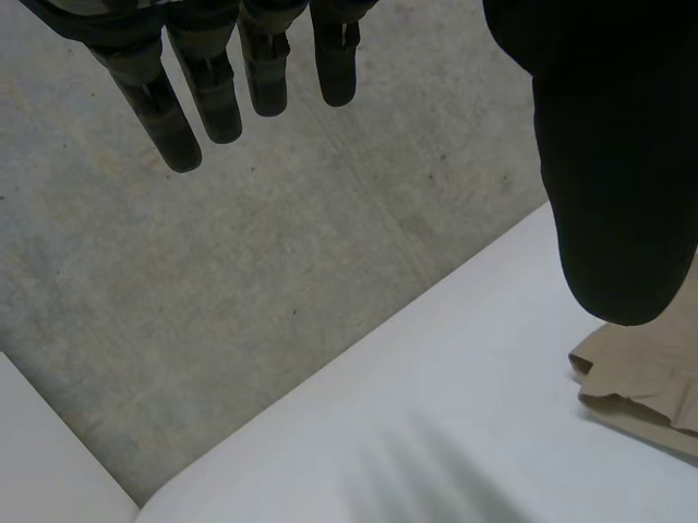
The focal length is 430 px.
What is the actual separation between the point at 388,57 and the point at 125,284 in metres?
0.532

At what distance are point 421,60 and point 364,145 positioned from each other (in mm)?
169

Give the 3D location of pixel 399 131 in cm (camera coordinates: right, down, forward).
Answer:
(8.0, -21.6, 68.9)

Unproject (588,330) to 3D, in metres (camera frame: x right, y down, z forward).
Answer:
(0.210, 0.058, 0.374)

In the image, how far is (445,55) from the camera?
0.696 meters

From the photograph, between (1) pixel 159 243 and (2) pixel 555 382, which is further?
(1) pixel 159 243

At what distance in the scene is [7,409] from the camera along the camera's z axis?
1.741 ft

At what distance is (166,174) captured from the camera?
622mm

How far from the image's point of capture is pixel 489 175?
28.55 inches

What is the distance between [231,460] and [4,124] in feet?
1.811

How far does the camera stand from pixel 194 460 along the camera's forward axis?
0.653 meters

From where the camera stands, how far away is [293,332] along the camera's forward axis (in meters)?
0.675

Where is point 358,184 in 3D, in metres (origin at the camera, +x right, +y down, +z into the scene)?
(0.013, -0.128, 0.681)

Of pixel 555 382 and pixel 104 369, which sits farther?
pixel 104 369

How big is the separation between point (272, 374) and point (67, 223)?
368 millimetres

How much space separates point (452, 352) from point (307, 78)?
0.458 metres

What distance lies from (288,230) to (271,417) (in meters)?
0.282

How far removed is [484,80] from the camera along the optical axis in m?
0.712

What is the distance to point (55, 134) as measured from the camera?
0.589 m

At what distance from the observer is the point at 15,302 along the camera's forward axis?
59.4 centimetres
